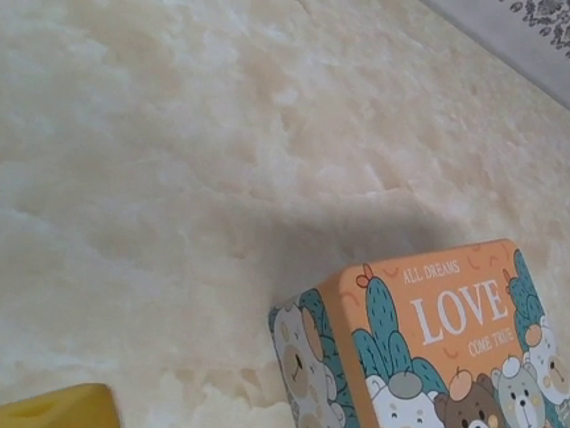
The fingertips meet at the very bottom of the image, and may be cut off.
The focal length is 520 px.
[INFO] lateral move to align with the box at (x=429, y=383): Right by 3.8 centimeters.
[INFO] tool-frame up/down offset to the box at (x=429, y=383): Down by 11.8 centimeters.
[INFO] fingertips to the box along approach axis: 13.6 centimeters.
